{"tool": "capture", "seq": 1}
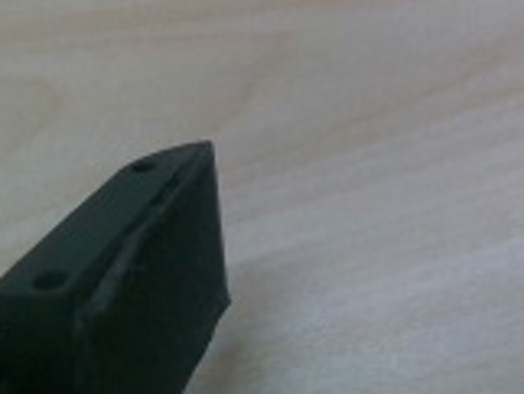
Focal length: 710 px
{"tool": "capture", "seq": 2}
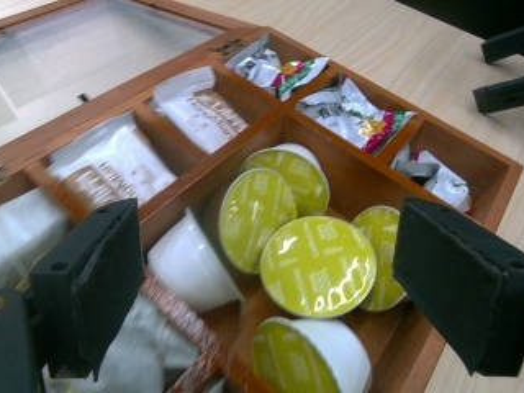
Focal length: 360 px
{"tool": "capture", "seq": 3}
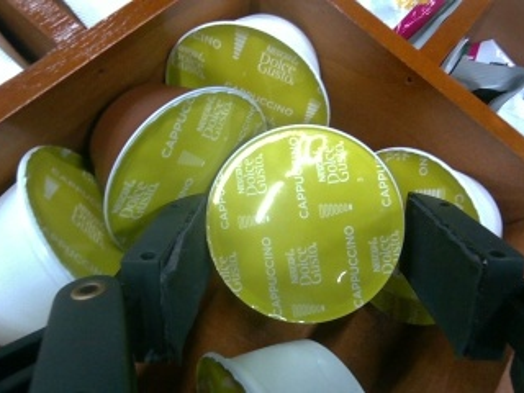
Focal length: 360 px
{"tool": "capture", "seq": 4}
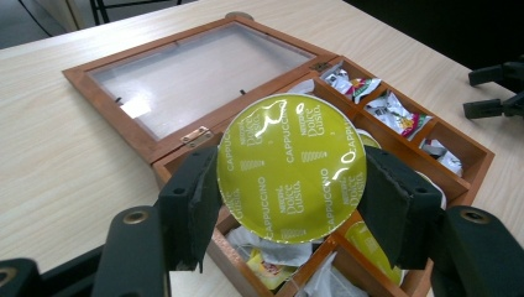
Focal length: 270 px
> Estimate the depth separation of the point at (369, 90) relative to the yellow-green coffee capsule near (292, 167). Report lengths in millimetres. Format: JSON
{"value_mm": 207}
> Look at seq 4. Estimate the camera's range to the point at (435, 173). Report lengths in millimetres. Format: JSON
{"value_mm": 247}
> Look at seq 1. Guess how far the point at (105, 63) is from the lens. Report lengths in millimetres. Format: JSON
{"value_mm": 146}
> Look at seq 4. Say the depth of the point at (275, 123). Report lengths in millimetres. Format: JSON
{"value_mm": 93}
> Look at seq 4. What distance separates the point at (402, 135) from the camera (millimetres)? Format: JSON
{"value_mm": 279}
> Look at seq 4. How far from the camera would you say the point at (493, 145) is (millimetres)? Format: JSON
{"value_mm": 353}
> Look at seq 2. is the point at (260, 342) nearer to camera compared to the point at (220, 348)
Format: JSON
{"value": false}
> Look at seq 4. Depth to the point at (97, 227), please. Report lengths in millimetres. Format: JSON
{"value_mm": 216}
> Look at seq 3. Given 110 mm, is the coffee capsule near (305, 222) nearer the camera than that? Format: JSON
{"value": true}
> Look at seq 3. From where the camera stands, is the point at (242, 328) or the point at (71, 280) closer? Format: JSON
{"value": "point at (71, 280)"}
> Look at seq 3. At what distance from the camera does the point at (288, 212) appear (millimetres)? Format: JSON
{"value_mm": 82}
